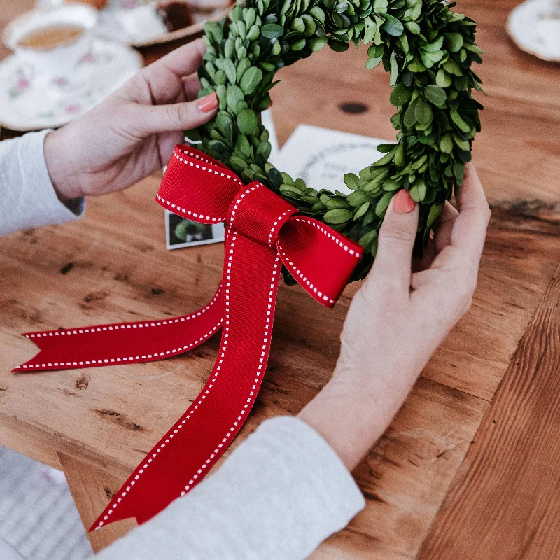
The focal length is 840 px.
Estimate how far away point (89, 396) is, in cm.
53.7
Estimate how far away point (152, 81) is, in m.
0.634
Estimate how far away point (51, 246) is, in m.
0.643
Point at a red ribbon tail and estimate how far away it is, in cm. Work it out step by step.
Position in the image: (216, 393)
Endpoints: (143, 521), (277, 255)
Size in the image = √((277 − 143)² + (521 − 255)²) = 298 px
True size ≈ 18.5 cm
Distance from the camera = focal length × true size ÷ size in the image = 840 × 18.5 ÷ 298 = 52.1 cm
